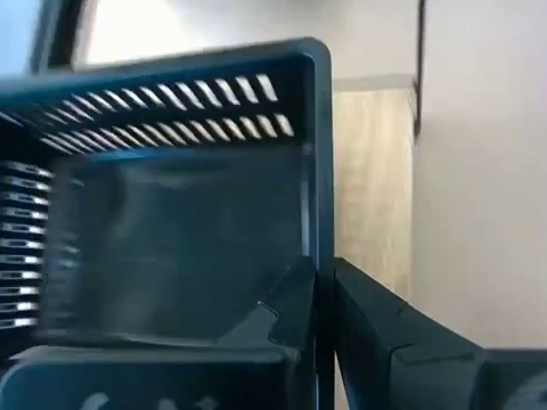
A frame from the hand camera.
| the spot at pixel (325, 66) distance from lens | 3.9 inches |
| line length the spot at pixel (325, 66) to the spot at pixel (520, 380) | 3.3 inches |
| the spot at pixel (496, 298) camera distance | 6.2 inches |
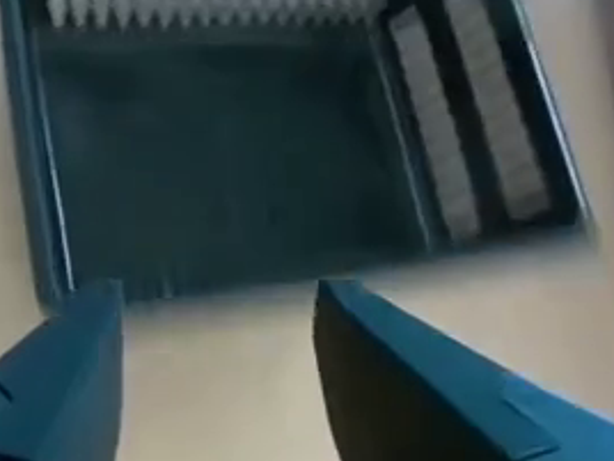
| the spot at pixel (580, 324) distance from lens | 11.2 inches |
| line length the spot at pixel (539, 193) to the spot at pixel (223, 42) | 4.3 inches |
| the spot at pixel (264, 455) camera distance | 8.7 inches |
